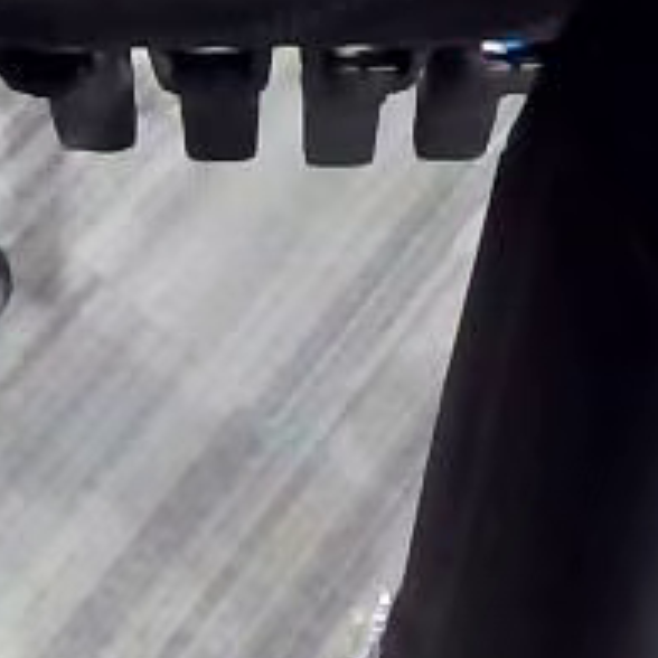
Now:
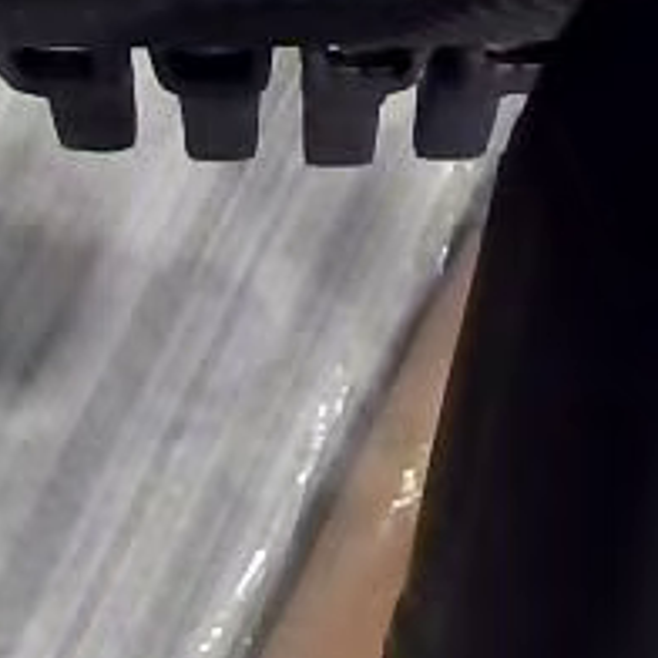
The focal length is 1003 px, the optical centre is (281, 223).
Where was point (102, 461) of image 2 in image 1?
[147, 592]
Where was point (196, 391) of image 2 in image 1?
[259, 541]
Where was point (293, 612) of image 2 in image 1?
out of view
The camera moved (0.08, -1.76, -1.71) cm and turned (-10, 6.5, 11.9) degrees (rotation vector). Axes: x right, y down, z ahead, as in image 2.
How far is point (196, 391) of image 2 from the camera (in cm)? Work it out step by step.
In image 1: (259, 541)
Lens distortion: small
Corrected for the turn = (259, 541) rotated by (10, -6.5, -11.9) degrees = (194, 368)
Shift in y = 368 - 391 = -23 px
Pixels from centre = 368 - 223 = 145 px
Depth = (focal length × move down - pixels from centre × move ahead) / shift = (1003 × (-1.76) - 145 × (-1.71)) / (-23) = (-1765.28 - (-247.95)) / (-23) = -1517.33 / (-23) = 66.0 cm
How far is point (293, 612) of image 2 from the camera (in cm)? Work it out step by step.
In image 1: out of view, so can't triangulate
Depth ≈ 68.8 cm
